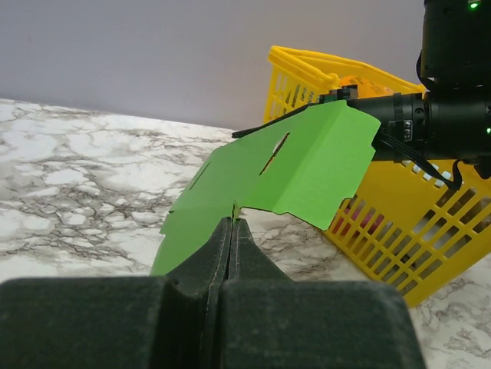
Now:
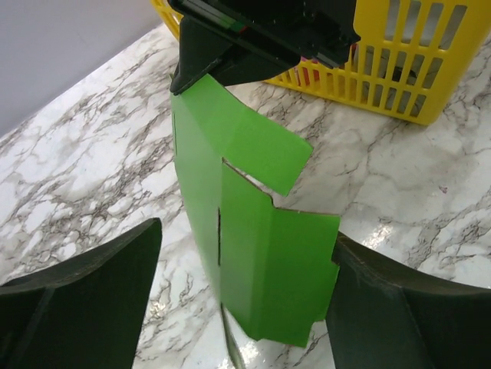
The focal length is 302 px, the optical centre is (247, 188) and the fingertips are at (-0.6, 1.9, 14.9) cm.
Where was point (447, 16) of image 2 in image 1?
[458, 238]
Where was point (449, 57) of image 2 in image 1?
[447, 264]
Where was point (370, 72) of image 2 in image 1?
[388, 246]
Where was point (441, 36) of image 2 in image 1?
[448, 248]
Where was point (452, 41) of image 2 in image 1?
[453, 254]
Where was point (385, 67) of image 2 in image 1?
[400, 248]
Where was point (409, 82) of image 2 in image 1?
[411, 268]
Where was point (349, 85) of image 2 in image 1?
[366, 248]
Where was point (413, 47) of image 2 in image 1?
[428, 245]
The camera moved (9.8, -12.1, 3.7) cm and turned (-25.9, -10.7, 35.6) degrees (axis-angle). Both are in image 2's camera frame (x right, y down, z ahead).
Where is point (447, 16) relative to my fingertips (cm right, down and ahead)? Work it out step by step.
Match in image 1: (458, 238)
Lens distortion: small
Without the rotation = (458, 238) rotated by (25.9, 10.7, -35.6) degrees = (532, -102)
Disparity in y = -102 - 16 = -118 px
Pixels from centre = -102 - 188 = -290 px
Depth = (focal length * move down - pixels from centre * move ahead) / disparity = (302 * (-12.1) - (-290) * 3.7) / (-118) = (-3654.2 - (-1073)) / (-118) = -2581.2 / (-118) = 21.9 cm
Right of the camera: about 14.7 cm
Down from the camera: about -12.6 cm
Offset = (right, down, depth) - fingertips = (14.7, -12.6, 21.9) - (-0.6, 1.9, 14.9) = (15.3, -14.5, 7.0) cm
Between the fingers? no
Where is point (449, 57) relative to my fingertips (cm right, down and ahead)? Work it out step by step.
Match in image 1: (447, 264)
Lens distortion: small
Without the rotation = (447, 264) rotated by (25.9, 10.7, -35.6) degrees = (526, -55)
Disparity in y = -55 - 57 = -112 px
Pixels from centre = -55 - 188 = -243 px
Depth = (focal length * move down - pixels from centre * move ahead) / disparity = (302 * (-12.1) - (-243) * 3.7) / (-112) = (-3654.2 - (-899.1)) / (-112) = -2755.1 / (-112) = 24.6 cm
Right of the camera: about 16.8 cm
Down from the camera: about -10.8 cm
Offset = (right, down, depth) - fingertips = (16.8, -10.8, 24.6) - (-0.6, 1.9, 14.9) = (17.4, -12.7, 9.7) cm
Between the fingers? no
